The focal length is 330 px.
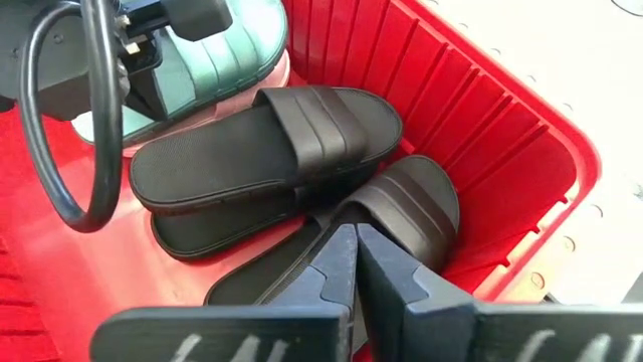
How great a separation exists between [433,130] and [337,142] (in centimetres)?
10.4

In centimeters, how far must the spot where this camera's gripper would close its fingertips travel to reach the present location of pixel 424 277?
4.2

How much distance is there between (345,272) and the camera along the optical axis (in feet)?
0.230

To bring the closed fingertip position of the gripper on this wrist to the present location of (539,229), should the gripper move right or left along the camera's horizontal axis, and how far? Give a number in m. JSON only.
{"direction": "right", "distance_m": 0.120}

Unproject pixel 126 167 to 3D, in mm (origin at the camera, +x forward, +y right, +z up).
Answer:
(384, -239, 18)

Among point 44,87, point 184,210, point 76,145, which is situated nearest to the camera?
point 44,87

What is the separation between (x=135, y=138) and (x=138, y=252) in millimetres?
122

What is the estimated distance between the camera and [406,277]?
6.8 cm

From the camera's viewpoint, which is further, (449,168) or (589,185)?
(449,168)

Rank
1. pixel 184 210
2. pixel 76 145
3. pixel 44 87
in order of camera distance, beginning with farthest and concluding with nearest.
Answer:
pixel 76 145 → pixel 184 210 → pixel 44 87

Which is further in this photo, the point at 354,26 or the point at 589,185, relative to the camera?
the point at 354,26

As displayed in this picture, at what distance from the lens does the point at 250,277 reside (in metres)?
0.321

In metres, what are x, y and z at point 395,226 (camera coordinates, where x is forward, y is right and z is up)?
(0.270, 0.057, -0.037)

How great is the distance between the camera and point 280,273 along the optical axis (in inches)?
12.74

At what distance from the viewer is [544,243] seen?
187 mm

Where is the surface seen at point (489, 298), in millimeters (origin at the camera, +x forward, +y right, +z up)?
(174, 88, -62)

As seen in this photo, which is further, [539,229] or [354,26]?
[354,26]

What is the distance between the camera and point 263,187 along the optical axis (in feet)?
0.940

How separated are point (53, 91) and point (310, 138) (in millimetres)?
166

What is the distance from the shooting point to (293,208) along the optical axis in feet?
1.158

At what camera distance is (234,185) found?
0.283 metres

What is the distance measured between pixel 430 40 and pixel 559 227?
0.167 metres

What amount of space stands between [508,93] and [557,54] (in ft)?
1.462

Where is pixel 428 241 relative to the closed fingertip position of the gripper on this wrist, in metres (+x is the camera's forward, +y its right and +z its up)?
(0.163, 0.075, -0.031)

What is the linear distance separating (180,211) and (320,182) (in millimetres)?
127

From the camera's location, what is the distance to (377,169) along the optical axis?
0.367 metres

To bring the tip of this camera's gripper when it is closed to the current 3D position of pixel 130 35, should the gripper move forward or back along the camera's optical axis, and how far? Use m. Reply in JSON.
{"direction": "forward", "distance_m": 0.087}
